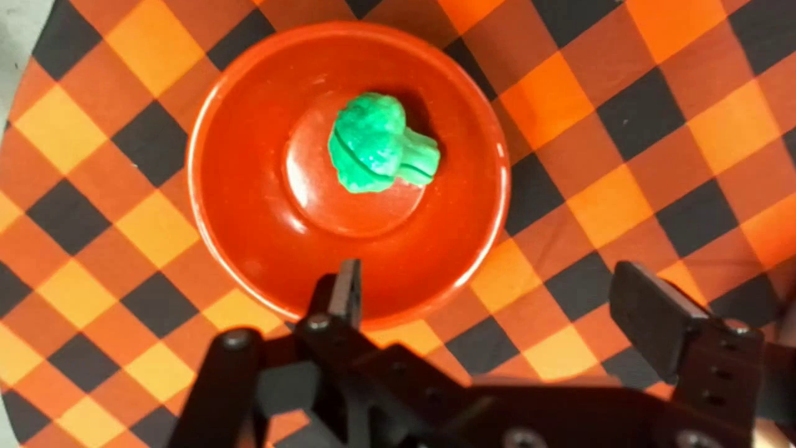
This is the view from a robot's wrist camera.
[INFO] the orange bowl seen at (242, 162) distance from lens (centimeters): 26.9
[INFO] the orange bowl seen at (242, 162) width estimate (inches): 6.4
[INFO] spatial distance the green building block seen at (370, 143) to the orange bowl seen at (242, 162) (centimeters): 9.0
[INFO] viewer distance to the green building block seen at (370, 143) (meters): 0.224
